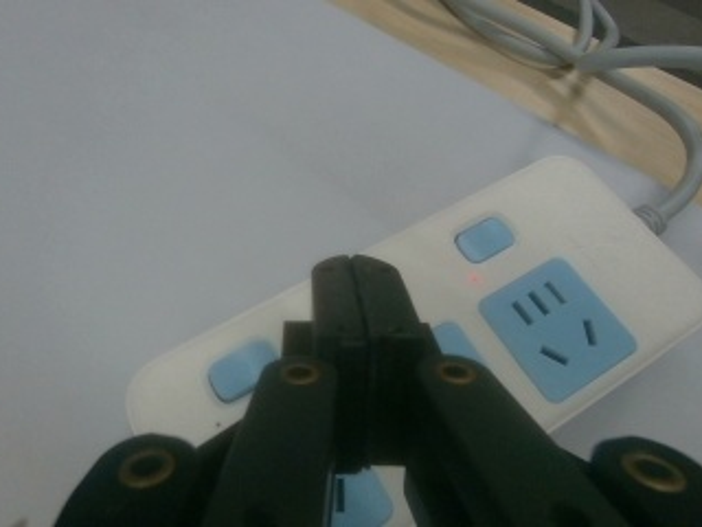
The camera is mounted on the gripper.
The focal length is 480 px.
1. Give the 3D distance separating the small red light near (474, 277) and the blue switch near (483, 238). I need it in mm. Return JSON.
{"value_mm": 14}
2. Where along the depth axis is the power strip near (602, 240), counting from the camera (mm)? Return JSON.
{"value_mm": 159}
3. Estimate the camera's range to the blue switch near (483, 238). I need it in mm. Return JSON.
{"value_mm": 155}
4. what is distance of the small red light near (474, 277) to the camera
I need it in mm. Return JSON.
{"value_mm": 149}
